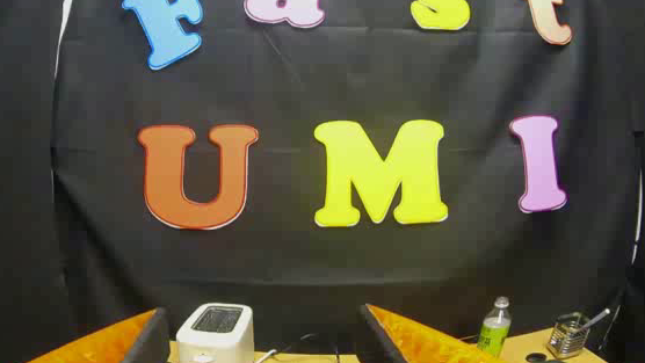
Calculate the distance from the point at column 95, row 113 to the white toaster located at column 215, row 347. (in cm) Roughly 74.7 centimetres.
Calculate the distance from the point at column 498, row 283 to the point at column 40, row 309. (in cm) Roughly 119.6 centimetres.
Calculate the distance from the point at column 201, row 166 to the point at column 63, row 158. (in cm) Roughly 40.7 centimetres.
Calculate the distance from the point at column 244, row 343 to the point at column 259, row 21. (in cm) Roughly 89.0 centimetres.
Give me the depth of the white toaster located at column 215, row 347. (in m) Roughly 0.556 metres.
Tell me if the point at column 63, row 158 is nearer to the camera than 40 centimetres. No.
